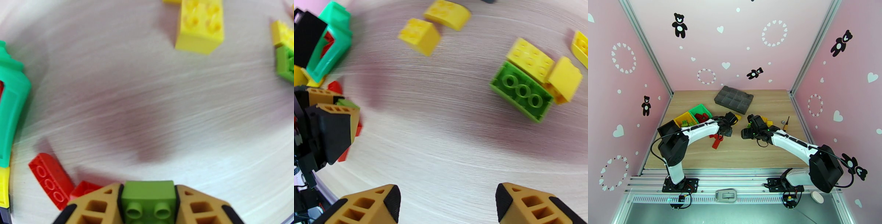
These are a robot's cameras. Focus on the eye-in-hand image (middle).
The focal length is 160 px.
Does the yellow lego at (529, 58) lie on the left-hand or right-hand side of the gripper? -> Right
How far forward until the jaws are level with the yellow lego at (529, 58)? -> 89 mm
